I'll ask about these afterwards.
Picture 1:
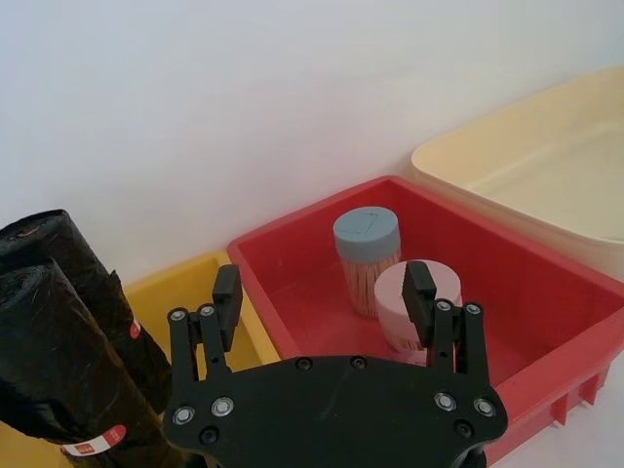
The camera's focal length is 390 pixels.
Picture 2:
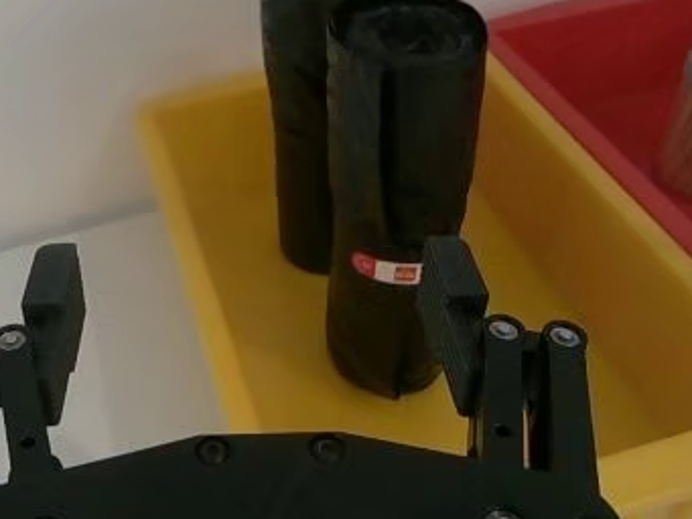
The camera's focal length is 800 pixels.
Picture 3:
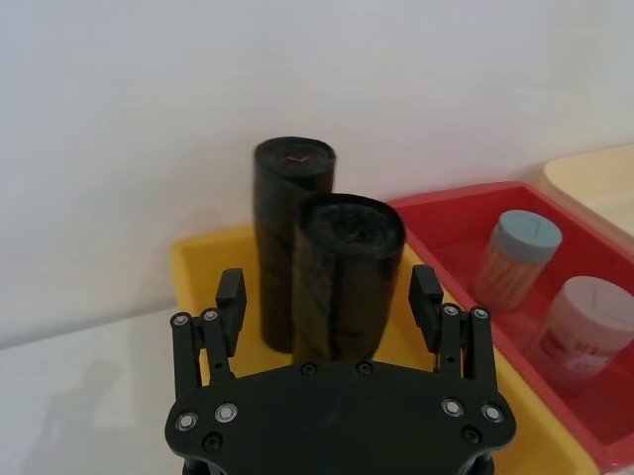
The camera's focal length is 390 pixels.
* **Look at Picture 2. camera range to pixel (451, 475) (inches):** 4.7
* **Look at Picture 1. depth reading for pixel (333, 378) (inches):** 4.4
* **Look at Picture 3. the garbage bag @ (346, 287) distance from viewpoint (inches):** 6.2
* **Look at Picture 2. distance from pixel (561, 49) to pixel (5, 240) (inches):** 12.8
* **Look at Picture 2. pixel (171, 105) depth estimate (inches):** 14.7
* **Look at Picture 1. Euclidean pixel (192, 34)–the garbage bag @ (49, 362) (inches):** 9.7
